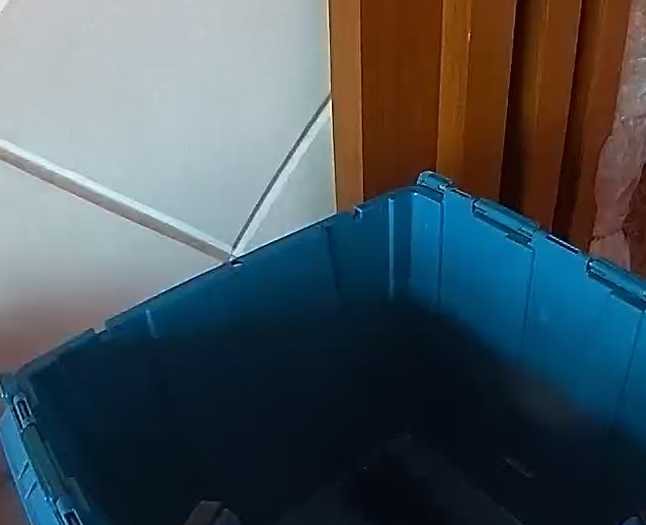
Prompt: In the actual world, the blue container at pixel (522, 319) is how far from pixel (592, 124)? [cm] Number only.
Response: 53.5

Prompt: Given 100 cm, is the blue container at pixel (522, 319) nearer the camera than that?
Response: yes

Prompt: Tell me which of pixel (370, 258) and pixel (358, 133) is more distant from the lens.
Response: pixel (358, 133)

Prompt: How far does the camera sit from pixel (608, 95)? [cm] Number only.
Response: 85.8

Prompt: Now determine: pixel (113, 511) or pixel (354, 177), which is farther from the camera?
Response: pixel (354, 177)

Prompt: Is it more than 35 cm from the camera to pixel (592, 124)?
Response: yes

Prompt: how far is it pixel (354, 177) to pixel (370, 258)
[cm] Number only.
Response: 19.5

